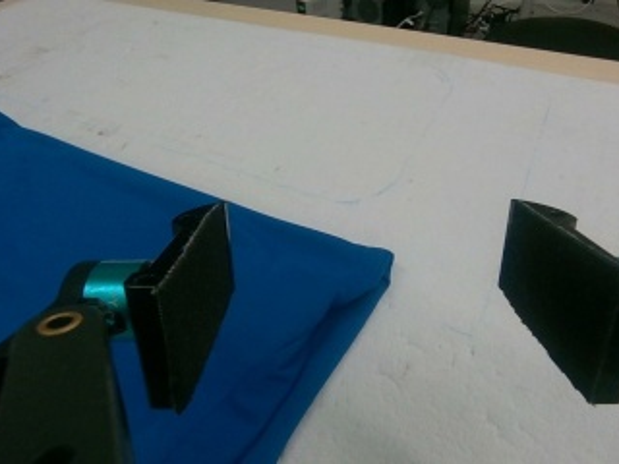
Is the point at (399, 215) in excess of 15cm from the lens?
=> yes
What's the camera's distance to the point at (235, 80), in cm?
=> The point at (235, 80) sits about 36.8cm away.
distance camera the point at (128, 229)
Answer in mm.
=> Estimated at 247mm.
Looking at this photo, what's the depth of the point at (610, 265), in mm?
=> That's 72mm.
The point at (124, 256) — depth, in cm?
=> Roughly 23.3cm from the viewpoint.
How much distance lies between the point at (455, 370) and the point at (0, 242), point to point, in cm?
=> Approximately 26.3cm.
